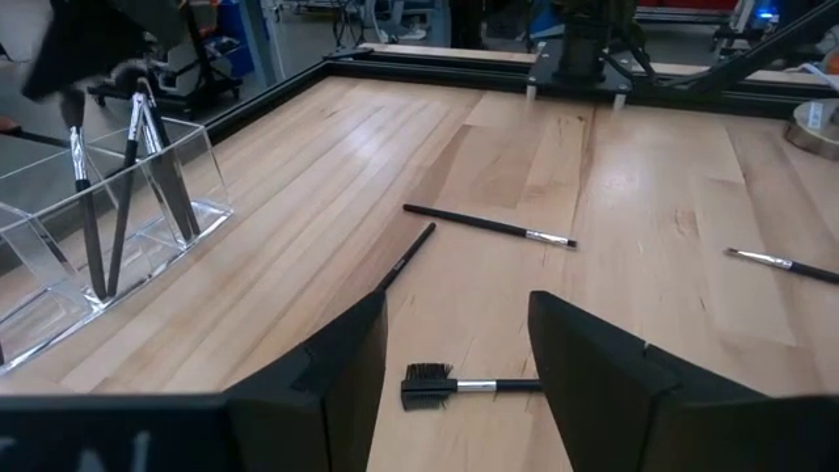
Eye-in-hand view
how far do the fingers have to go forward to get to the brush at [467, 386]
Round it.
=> Roughly 9 cm ahead of the tips.
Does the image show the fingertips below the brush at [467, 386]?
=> No.
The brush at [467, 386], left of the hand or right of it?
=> Right, I think.
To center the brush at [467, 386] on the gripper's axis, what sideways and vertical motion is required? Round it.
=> Go 1 cm to the right and 9 cm down.
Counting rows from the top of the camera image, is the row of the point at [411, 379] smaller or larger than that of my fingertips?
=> The row number is larger for the point at [411, 379].
